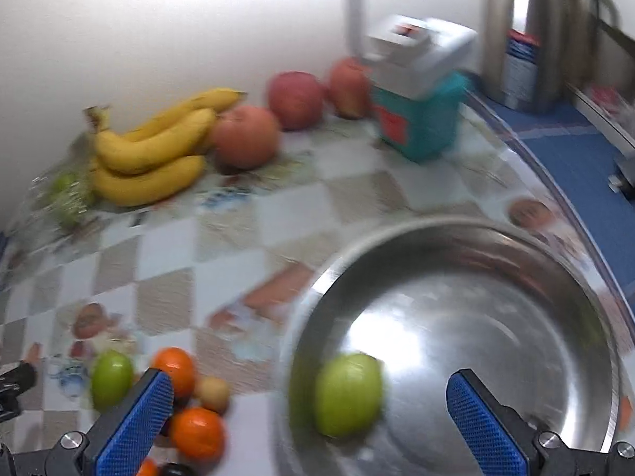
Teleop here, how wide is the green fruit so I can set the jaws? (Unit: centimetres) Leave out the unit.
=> 4.0
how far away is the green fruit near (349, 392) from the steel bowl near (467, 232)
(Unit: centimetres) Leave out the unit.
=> 14.0
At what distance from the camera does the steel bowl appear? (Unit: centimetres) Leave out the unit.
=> 21.3
